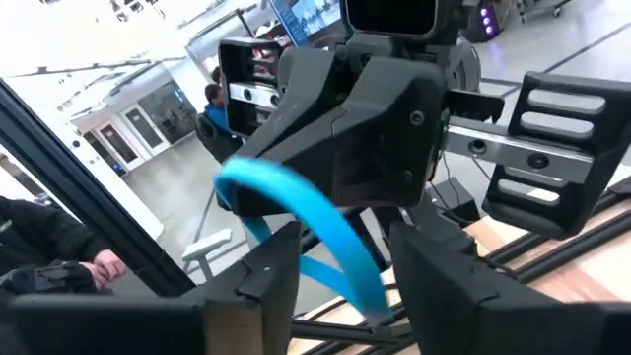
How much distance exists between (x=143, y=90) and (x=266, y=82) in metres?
5.088

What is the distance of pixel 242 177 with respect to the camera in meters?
0.092

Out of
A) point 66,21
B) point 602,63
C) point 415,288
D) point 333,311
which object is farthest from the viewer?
point 66,21

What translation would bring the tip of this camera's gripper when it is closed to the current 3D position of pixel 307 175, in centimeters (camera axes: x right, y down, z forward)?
(-1.4, -2.0, 0.0)

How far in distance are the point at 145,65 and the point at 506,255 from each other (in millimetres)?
4996

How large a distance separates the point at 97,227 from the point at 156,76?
4.808m

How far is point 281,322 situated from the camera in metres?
0.077

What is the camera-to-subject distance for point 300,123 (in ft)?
0.396

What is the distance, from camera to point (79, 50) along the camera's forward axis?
12.749ft

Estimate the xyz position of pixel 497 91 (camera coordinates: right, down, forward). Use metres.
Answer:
(1.616, -0.785, 2.830)

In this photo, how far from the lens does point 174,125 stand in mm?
4715

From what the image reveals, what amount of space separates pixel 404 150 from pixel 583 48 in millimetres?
3555

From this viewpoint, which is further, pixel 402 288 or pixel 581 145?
pixel 581 145

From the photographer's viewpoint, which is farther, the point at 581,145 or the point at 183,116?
the point at 183,116

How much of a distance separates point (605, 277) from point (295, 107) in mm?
597

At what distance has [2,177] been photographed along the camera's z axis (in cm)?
199.9

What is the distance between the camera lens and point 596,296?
0.465 m

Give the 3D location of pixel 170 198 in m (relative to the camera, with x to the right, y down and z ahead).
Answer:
(-2.022, 0.268, 4.412)

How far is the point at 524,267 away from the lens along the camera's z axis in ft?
1.775

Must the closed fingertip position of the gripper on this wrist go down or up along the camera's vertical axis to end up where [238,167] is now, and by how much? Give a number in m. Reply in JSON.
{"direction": "up", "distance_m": 0.022}

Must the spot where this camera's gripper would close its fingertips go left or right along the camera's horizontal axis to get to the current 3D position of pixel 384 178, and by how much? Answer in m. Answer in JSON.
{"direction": "right", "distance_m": 0.018}

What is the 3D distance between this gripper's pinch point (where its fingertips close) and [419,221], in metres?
0.426

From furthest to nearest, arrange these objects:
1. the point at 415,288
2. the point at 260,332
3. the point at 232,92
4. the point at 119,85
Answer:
the point at 119,85, the point at 232,92, the point at 415,288, the point at 260,332

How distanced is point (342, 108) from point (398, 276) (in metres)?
0.060

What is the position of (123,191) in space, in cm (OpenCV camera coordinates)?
(-222.7, 14.4, 367.6)

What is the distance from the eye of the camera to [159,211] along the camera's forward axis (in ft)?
13.988

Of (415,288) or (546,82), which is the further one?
(546,82)
